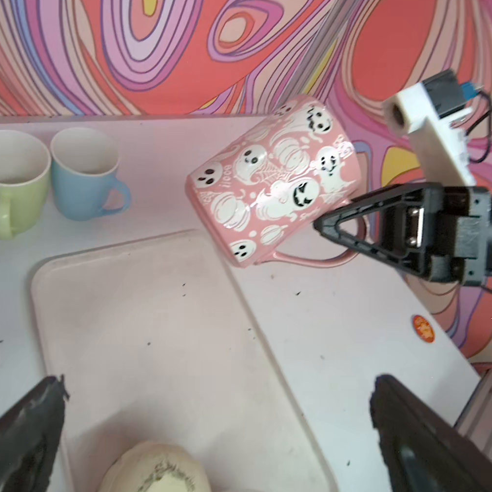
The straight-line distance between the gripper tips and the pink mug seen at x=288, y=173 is 16.5cm.
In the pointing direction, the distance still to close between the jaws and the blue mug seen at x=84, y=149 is 37.8cm.
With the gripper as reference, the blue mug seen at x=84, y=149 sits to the left.
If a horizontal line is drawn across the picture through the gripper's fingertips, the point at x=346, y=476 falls below it.
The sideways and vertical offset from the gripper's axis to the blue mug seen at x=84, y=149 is 17.9cm left and 4.3cm down.
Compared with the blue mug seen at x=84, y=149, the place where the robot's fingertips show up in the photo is lower.
